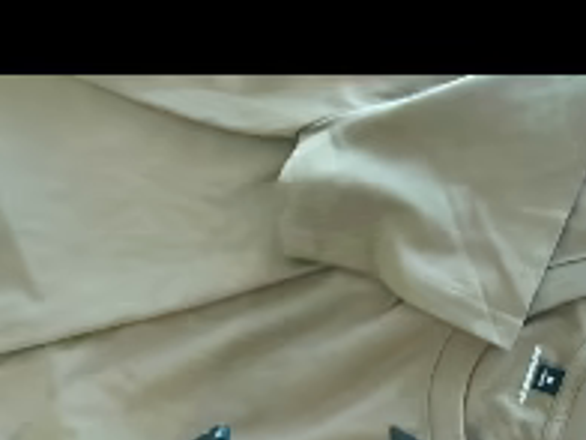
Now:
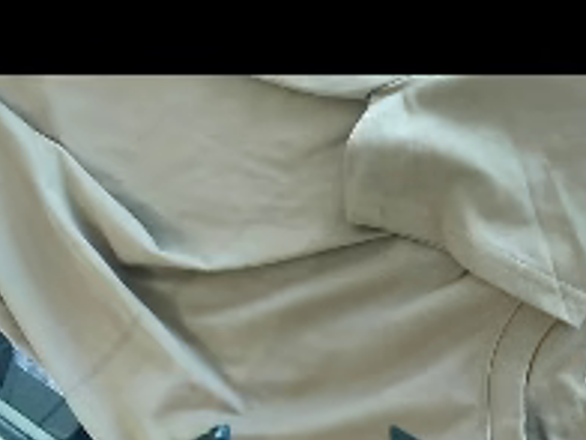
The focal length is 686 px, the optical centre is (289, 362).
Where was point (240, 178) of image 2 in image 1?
[175, 216]
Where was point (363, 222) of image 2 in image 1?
[299, 256]
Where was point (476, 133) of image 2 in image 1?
[402, 167]
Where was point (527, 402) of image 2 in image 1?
[466, 424]
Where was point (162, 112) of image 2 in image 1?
[94, 153]
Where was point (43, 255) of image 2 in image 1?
out of view
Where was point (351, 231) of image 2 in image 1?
[287, 265]
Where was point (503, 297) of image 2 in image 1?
[437, 324]
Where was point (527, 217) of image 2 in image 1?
[455, 245]
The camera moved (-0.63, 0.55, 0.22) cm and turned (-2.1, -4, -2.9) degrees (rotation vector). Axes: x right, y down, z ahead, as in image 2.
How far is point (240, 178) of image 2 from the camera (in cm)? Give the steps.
In image 1: (175, 216)
Lens distortion: small
Corrected for the turn = (175, 216) rotated by (2.1, 4, 2.9) degrees = (231, 187)
Shift in x = 231 - 240 = -9 px, too small to triangulate
Depth by eye: about 45.7 cm
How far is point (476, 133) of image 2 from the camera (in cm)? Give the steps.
In image 1: (402, 167)
Lens distortion: small
Corrected for the turn = (402, 167) rotated by (2.1, 4, 2.9) degrees = (464, 144)
Shift in x = 464 - 476 = -12 px
Pixels from centre = 464 - 289 = 175 px
Depth = (focal length * move right - pixels from centre * move ahead) / shift = (686 * (-0.63) - 175 * 0.22) / (-12) = (-432.18 - 38.5) / (-12) = -470.68 / (-12) = 39.2 cm
